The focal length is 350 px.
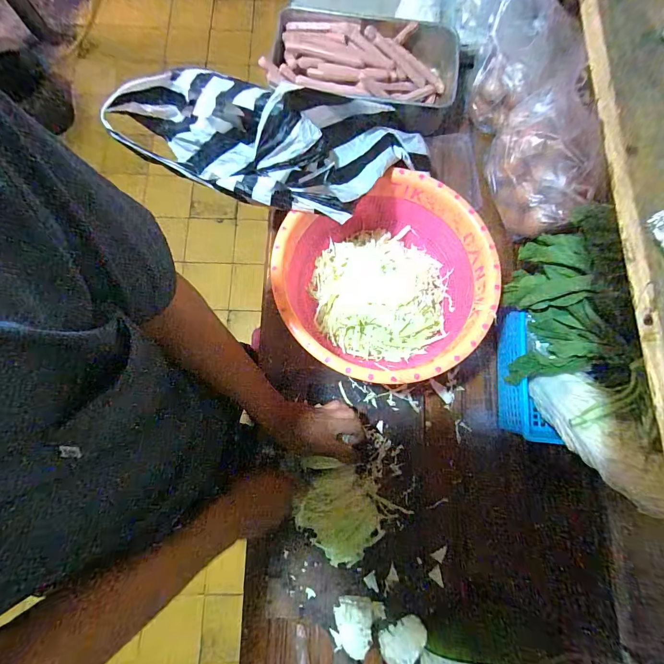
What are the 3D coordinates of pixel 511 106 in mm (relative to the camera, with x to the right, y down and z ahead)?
(330, -413, 642)

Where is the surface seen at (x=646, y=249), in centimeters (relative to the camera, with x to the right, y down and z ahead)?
(17.5, -4.6, 19.4)

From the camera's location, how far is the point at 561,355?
19.94 inches

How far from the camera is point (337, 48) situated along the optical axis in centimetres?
63.4

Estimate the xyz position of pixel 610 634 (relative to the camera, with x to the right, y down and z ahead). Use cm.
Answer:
(36.3, 39.5, 45.6)

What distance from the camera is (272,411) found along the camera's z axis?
48.4 centimetres

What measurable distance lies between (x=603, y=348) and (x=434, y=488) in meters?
0.323

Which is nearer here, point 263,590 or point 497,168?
point 263,590

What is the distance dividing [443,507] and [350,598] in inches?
7.70

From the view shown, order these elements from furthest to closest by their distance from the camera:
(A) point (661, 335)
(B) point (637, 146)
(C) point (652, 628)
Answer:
(C) point (652, 628)
(B) point (637, 146)
(A) point (661, 335)

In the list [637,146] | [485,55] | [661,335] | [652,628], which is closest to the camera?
[661,335]

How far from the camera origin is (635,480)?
0.400 meters

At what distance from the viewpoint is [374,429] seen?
58.2 cm

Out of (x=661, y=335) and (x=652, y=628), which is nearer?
(x=661, y=335)

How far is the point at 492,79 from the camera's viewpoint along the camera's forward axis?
2.132 ft

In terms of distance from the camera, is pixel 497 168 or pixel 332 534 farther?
pixel 497 168

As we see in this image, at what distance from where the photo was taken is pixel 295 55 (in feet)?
2.103

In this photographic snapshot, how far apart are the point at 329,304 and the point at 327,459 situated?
25.4 cm

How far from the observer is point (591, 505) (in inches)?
20.22

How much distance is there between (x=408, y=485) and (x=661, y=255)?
1.587 feet

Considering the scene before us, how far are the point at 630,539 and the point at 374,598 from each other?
1.204 feet

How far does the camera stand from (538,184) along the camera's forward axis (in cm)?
58.3

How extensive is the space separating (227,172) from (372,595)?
2.201ft
